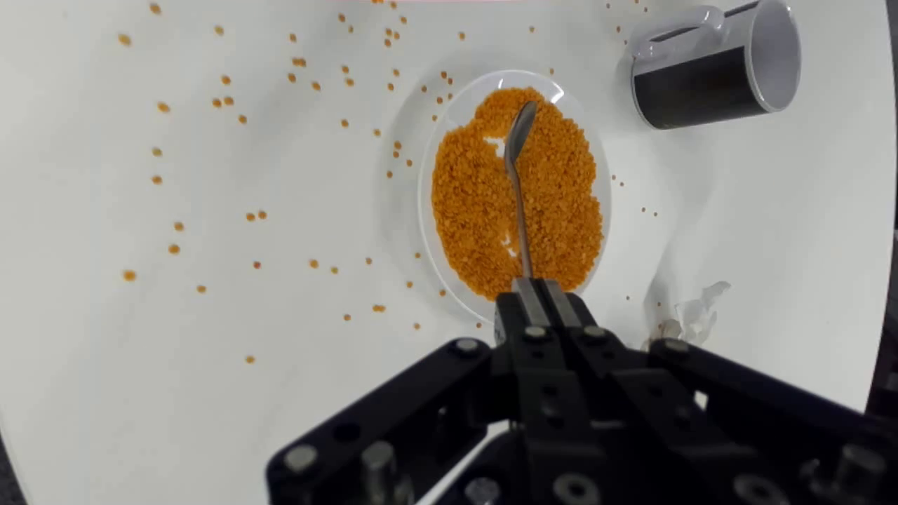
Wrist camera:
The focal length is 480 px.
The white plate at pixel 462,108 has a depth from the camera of 32.4 cm.
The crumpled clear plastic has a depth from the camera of 46.6 cm.
